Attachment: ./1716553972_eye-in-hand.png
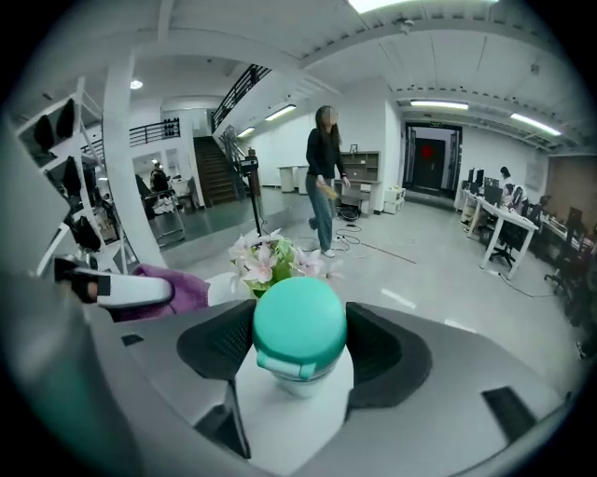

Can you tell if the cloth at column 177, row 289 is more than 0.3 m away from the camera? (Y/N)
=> N
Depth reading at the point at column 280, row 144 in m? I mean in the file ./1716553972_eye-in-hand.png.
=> 4.12 m
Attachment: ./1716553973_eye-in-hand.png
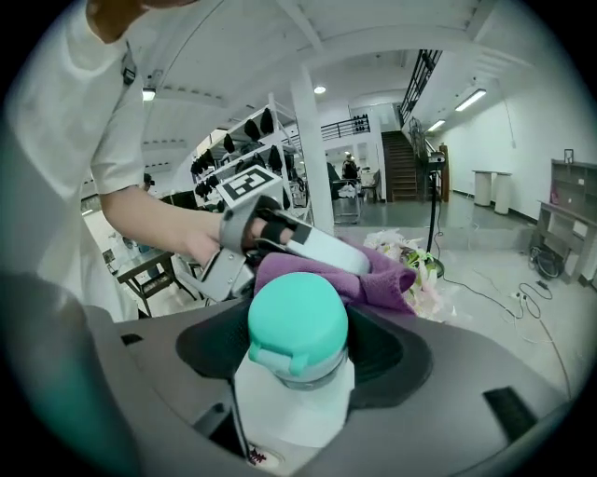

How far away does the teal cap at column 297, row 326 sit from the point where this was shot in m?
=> 0.07 m
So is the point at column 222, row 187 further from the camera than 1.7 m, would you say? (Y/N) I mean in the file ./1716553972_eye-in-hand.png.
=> Y
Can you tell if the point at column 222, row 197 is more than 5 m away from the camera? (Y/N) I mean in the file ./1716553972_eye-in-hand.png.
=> N
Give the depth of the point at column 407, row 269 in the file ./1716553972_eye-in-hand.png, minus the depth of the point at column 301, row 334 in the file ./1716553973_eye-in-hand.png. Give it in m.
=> 1.21 m
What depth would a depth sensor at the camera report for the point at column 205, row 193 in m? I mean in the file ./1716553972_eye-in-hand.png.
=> 2.93 m
